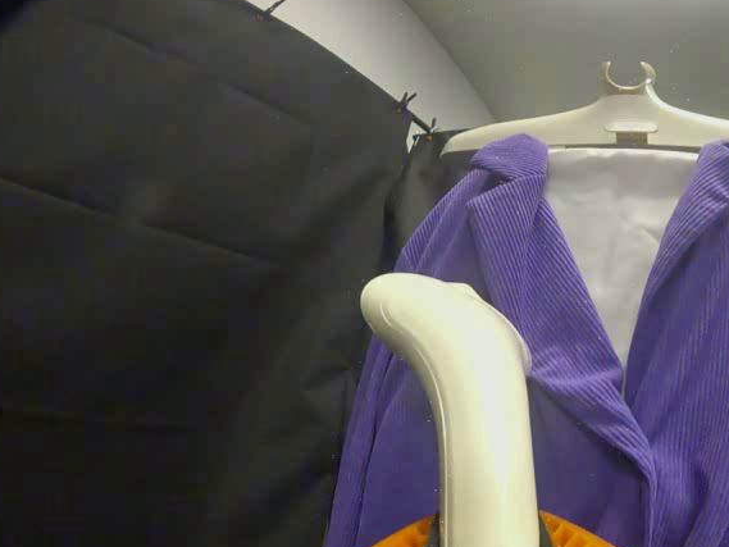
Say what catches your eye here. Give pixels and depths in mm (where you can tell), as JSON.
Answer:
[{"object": "white inner panel", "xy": [615, 229], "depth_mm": 260}, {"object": "purple ribbed jacket", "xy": [718, 395], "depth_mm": 155}, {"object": "garment steamer", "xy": [474, 473], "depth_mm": 108}, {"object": "white hanger", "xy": [634, 121]}]

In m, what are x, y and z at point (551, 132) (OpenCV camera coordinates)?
(0.162, -0.159, 0.347)

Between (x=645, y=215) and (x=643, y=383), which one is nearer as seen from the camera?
(x=643, y=383)

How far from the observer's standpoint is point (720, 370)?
16.0 centimetres

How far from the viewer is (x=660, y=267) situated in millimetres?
206

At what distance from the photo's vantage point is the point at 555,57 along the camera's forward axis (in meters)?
2.090

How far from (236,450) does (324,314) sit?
360mm

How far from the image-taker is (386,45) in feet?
5.722

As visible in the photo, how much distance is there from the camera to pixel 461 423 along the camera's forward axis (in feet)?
0.403

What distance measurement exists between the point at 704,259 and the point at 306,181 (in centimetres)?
85.2

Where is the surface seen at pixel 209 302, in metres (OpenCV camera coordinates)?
(-0.283, 0.049, 0.724)

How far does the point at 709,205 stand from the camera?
0.193m

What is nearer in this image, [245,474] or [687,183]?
[687,183]

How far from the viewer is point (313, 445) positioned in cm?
74.7

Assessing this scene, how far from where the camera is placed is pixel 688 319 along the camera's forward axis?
0.187 metres

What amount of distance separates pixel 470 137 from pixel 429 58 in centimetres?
212.8

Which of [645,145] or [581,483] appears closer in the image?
[581,483]

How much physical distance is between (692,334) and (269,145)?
88.1 centimetres
